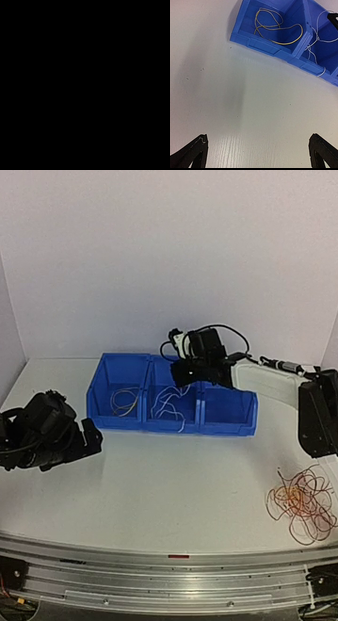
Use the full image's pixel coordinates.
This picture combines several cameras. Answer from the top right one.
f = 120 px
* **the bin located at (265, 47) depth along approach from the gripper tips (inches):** 8.1
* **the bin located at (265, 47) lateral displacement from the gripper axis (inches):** right: 0.6
